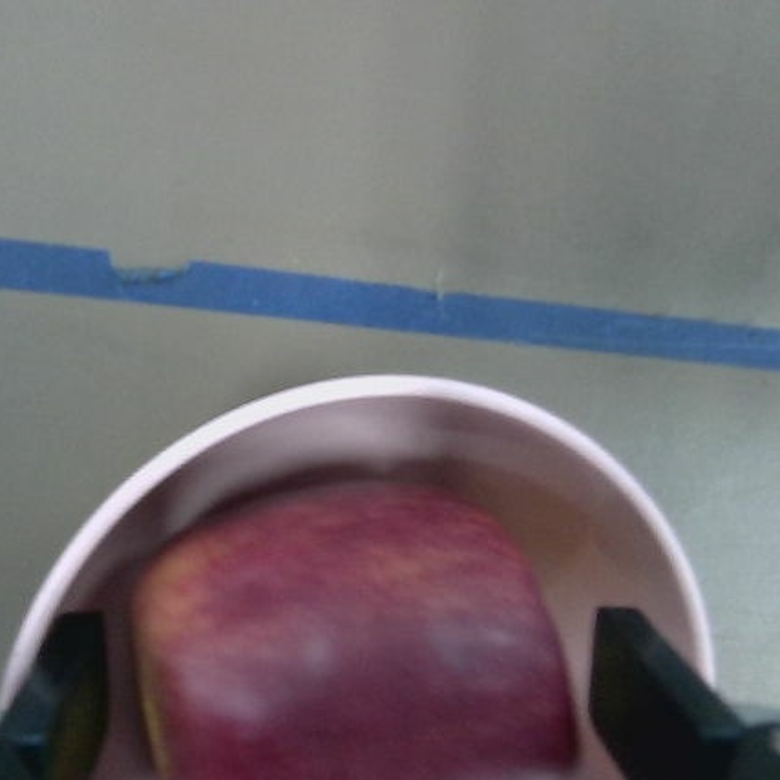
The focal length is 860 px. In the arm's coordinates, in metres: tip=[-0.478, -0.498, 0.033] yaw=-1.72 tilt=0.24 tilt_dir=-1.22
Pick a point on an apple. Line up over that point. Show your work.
Apple: pixel (355, 684)
Spot straight below the gripper: (345, 643)
Gap right in the image ≈ -0.005 m
Gap up in the image ≈ 0.002 m
Image right, in the arm's axes = (cos(yaw), sin(yaw)) = (cos(-1.72), sin(-1.72)) = (-0.149, -0.989)
Image up, in the arm's axes = (-sin(yaw), cos(yaw)) = (0.989, -0.149)
Move = gap right × image right + gap up × image up = -0.005 × (-0.149, -0.989) + 0.002 × (0.989, -0.149) = (0.003, 0.005) m
Goal = tip + move = (-0.478, -0.498) + (0.003, 0.005) = (-0.475, -0.493) m
Length of the move = √(0.003² + 0.005²) = 0.006 m
Lined up to begin with (within 0.02 m)? 0.006 < 0.02, so yes
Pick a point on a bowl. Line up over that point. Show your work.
Bowl: pixel (600, 543)
Spot straight below the gripper: (345, 643)
Gap right in the image ≈ 0.067 m
Gap up in the image ≈ 0.009 m
Image right, in the arm's axes = (cos(yaw), sin(yaw)) = (cos(-1.72), sin(-1.72)) = (-0.149, -0.989)
Image up, in the arm's axes = (-sin(yaw), cos(yaw)) = (0.989, -0.149)
Move = gap right × image right + gap up × image up = 0.067 × (-0.149, -0.989) + 0.009 × (0.989, -0.149) = (-0.001, -0.068) m
Goal = tip + move = (-0.478, -0.498) + (-0.001, -0.068) = (-0.479, -0.566) m
Length of the move = √((-0.001)² + (-0.068)²) = 0.068 m
Lined up to begin with (within 0.02 m)? 0.068 ≥ 0.02, so no
